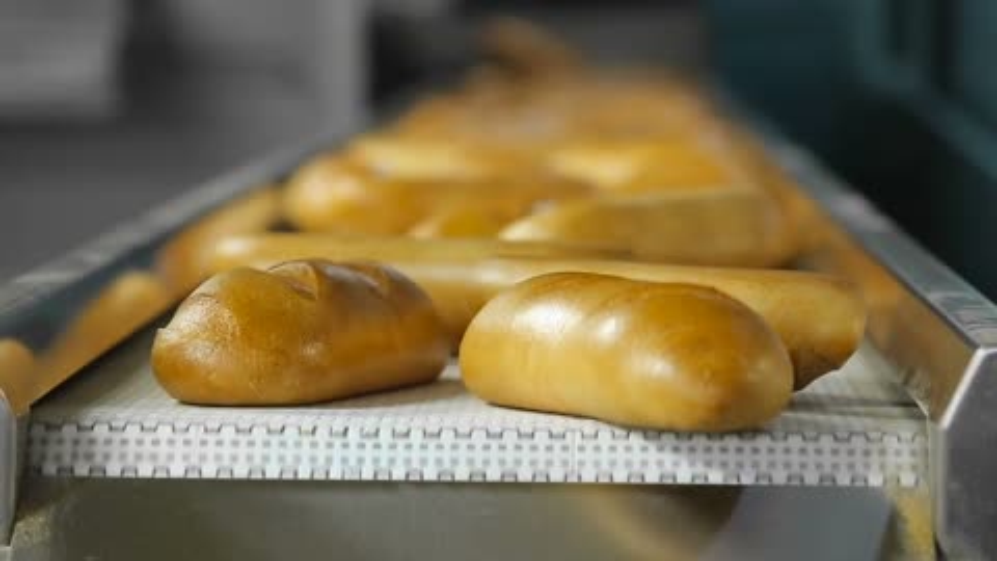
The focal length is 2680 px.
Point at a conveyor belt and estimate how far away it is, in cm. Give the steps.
Position in the image: (464, 439)
Edge pixels: (34, 433), (925, 445)
Apparent span = √((925 − 34)² + (445 − 433)²) = 891 px
Physical span ≈ 60.0 cm
Depth = focal length × physical span ÷ apparent span = 2680 × 60.0 ÷ 891 = 180.5 cm
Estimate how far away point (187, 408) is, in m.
1.878
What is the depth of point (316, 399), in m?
1.888
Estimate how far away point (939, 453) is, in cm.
176.0
